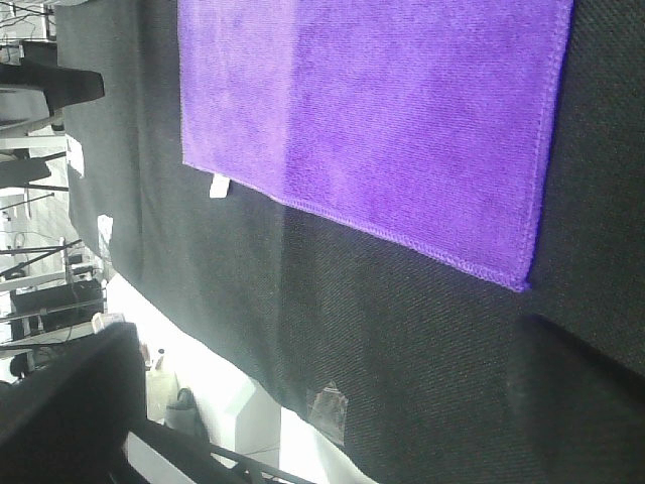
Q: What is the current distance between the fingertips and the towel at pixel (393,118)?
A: Roughly 16.0 centimeters.
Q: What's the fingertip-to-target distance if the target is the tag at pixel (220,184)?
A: Roughly 30.5 centimeters.
